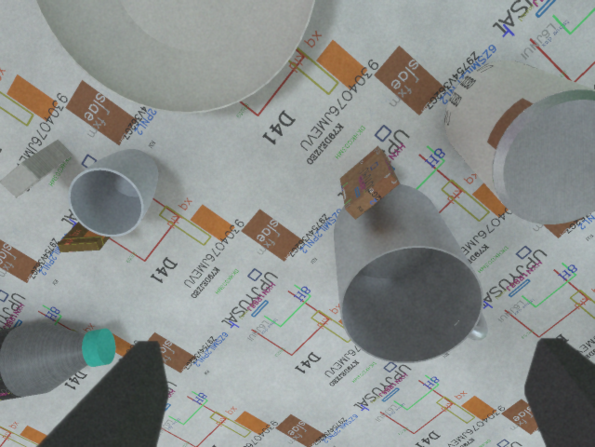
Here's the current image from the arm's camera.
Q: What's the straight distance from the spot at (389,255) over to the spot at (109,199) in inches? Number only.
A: 9
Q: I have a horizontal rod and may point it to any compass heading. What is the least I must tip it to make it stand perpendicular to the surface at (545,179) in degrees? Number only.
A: 90
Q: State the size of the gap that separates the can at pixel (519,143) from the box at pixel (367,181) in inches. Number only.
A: 2
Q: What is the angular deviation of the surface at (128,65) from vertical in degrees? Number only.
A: 37
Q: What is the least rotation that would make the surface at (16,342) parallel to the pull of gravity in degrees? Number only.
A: 22
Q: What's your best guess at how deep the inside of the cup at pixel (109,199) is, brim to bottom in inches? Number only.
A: 2
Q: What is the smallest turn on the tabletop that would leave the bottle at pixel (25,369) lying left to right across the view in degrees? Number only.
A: 13
